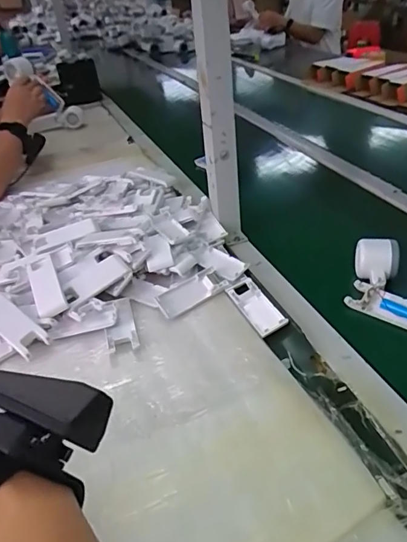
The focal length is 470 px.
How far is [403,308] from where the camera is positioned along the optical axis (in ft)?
1.922

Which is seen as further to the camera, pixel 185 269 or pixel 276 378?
pixel 185 269

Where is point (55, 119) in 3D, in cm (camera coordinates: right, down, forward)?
(-42.3, -43.6, 135.8)

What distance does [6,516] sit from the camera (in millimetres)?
215

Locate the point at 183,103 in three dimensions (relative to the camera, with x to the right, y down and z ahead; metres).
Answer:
(-0.102, -0.860, 2.389)

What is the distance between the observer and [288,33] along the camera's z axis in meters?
2.475

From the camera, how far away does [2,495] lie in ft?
0.721

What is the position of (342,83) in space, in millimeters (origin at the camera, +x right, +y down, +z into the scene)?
(496, -669, 1624)

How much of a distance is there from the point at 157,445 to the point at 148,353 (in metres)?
0.135

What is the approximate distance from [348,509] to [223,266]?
1.196 ft

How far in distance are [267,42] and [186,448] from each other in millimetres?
2429

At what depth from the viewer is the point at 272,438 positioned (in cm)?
45.0

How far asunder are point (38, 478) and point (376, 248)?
21.22 inches

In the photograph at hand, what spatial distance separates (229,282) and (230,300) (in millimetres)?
32

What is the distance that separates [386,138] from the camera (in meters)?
2.666

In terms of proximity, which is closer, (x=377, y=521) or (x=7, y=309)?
(x=377, y=521)

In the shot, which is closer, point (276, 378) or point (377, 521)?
point (377, 521)

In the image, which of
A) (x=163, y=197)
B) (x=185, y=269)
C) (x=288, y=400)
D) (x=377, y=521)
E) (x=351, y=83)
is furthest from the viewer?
(x=351, y=83)

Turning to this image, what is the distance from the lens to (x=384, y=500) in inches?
15.43

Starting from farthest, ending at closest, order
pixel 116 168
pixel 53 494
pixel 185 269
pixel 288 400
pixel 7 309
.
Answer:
1. pixel 116 168
2. pixel 185 269
3. pixel 7 309
4. pixel 288 400
5. pixel 53 494

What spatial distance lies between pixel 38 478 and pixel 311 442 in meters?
0.282

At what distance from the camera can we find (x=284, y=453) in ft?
1.427

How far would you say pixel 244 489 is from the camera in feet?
1.355
